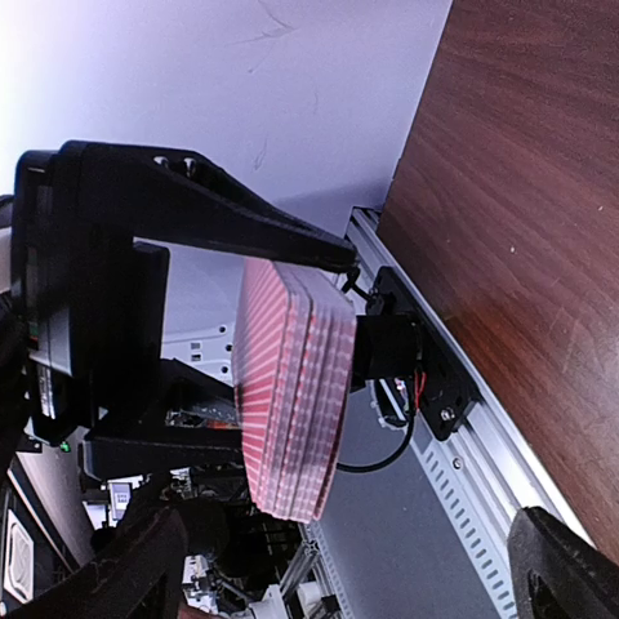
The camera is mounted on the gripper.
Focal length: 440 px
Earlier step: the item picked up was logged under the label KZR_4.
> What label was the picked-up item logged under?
KZR_4
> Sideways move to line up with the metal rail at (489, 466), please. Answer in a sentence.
It's 12.2 cm to the right.
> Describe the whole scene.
A black gripper is holding a red-and-white striped object with a layered edge. To the right is a reddish-brown wood-grain surface edged by silver metal framing, and a pale plain surface fills the upper left. Cables, metal parts and other clutter are visible lower down in the background.
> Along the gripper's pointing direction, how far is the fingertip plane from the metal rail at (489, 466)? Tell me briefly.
The metal rail at (489, 466): 19.2 cm.
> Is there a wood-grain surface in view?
Yes, a dark reddish-brown wood-grain surface fills the right side of the photo.
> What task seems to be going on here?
Holding or moving a striped object with a gripper.
